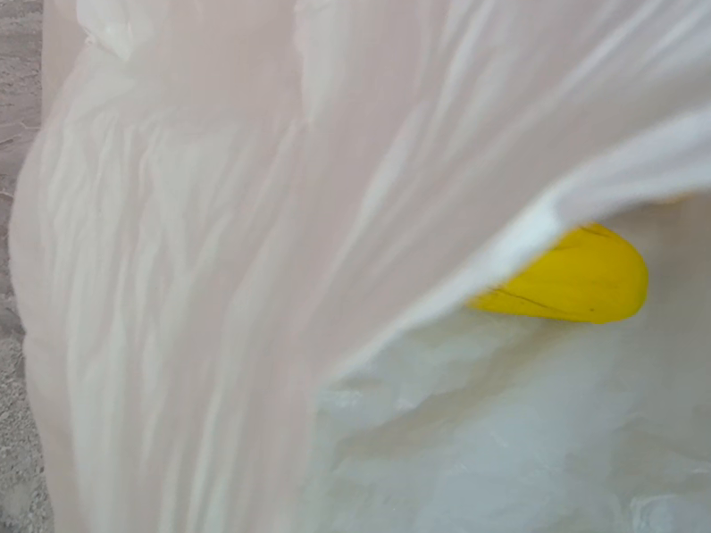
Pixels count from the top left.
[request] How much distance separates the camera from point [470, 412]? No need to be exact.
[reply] 28 cm
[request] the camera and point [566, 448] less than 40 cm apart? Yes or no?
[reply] yes
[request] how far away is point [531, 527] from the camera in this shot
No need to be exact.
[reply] 27 cm
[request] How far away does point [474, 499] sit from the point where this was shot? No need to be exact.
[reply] 26 cm
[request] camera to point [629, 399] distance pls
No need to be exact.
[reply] 29 cm
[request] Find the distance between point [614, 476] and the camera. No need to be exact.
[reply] 28 cm
